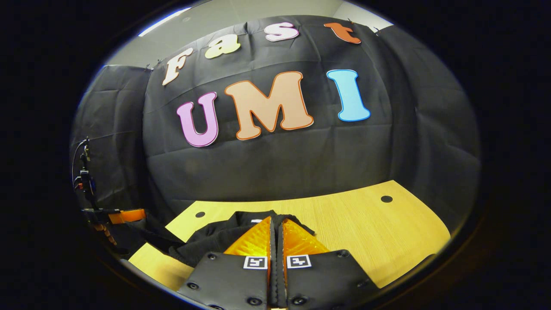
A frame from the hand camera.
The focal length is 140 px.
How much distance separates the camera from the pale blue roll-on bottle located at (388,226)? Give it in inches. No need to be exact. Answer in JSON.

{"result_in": null}

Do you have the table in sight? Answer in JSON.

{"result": true}

